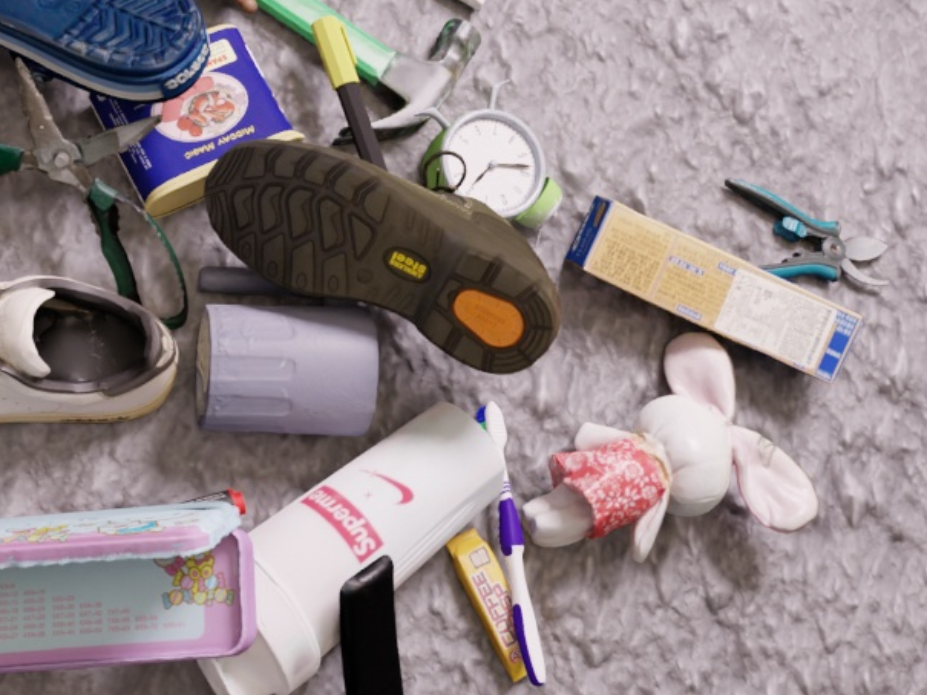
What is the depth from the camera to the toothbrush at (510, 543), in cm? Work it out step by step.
Opposite edges: (487, 402), (535, 685)
Actual span across the view: about 18.8 cm
Span in the image = sqrt((535 - 487)^2 + (685 - 402)^2) = 287 px
Focal length: about 1410 px
Depth = focal length * actual span / span in the image = 1410 * 18.8 / 287 = 92.4 cm
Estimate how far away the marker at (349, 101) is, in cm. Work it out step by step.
Opposite edges: (324, 17), (373, 164)
Actual span across the view: about 10.6 cm
Span in the image = sqrt((373 - 324)^2 + (164 - 17)^2) = 155 px
Depth = focal length * actual span / span in the image = 1410 * 10.6 / 155 = 96.4 cm
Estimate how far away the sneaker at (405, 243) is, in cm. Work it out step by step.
Opposite edges: (207, 175), (560, 321)
Actual span across the view: about 24.5 cm
Span in the image = sqrt((560 - 207)^2 + (321 - 175)^2) = 382 px
Depth = focal length * actual span / span in the image = 1410 * 24.5 / 382 = 90.4 cm
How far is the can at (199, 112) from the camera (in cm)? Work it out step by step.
Opposite edges: (120, 161), (265, 78)
Actual span across the view: about 11.0 cm
Span in the image = sqrt((265 - 120)^2 + (161 - 78)^2) = 167 px
Depth = focal length * actual span / span in the image = 1410 * 11.0 / 167 = 92.9 cm
